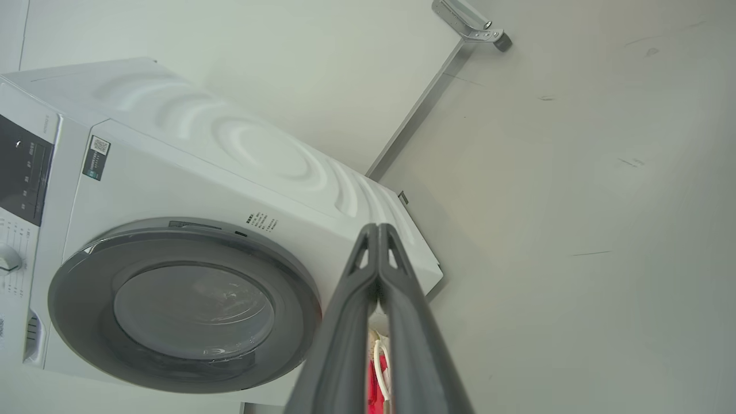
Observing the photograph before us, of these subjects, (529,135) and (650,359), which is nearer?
(650,359)

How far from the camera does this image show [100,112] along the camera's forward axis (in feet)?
1.313

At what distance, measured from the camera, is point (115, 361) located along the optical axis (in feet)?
1.812

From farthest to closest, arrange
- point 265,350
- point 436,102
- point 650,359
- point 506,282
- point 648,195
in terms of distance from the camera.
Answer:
point 436,102, point 265,350, point 506,282, point 648,195, point 650,359

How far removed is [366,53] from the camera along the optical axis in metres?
0.893

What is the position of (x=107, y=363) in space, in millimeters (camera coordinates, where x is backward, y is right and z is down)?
(-543, -515, 262)

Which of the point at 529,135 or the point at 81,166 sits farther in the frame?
the point at 529,135

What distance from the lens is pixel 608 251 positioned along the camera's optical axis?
412 millimetres

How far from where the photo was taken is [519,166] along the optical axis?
0.618m

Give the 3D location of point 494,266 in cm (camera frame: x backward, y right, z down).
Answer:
(-57.2, 26.4, 7.1)

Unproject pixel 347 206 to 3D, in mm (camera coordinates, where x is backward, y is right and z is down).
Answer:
(-664, -43, -60)

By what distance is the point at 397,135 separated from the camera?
41.94 inches

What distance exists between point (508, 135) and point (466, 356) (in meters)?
0.522

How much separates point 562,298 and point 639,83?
1.307ft

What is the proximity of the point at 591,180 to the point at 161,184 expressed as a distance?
702 millimetres

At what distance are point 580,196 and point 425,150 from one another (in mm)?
589

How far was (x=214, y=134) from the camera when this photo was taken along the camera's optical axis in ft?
1.837

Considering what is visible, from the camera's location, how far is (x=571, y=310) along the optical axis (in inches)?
16.72

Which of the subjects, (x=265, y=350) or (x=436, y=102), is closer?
(x=265, y=350)

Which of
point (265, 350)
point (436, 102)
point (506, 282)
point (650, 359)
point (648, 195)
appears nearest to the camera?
point (650, 359)

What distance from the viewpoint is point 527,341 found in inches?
18.12

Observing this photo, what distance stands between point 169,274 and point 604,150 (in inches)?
31.83

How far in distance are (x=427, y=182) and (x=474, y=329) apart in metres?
0.499
